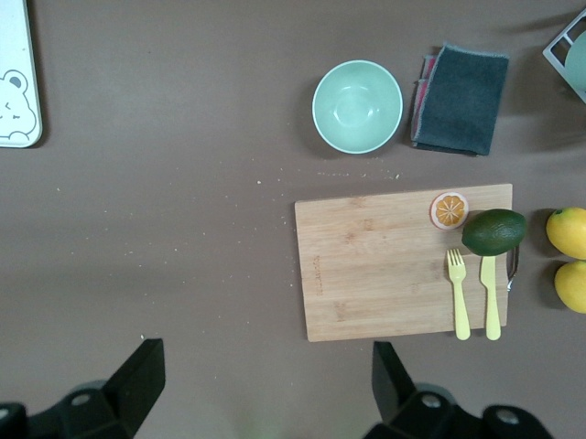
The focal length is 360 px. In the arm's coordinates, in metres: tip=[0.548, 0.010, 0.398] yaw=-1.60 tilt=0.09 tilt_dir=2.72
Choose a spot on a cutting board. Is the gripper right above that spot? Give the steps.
Cutting board: pixel (375, 281)
Spot straight below the gripper: (293, 210)
Gap right in the image ~ 0.127 m
Gap up in the image ~ -0.113 m
Image right, in the arm's axes = (cos(yaw), sin(yaw)) = (cos(-1.60), sin(-1.60)) = (-0.029, -1.000)
Image up, in the arm's axes = (-sin(yaw), cos(yaw)) = (1.000, -0.029)
Move = gap right * image right + gap up * image up = 0.127 * (-0.029, -1.000) + (-0.113) * (1.000, -0.029) = (-0.117, -0.124) m
Target = tip + move = (0.548, 0.010) + (-0.117, -0.124) = (0.431, -0.114) m
Distance to move = sqrt((-0.117)**2 + (-0.124)**2) = 0.170 m
Lined up (within 0.02 m)? 0.170 >= 0.02, so no
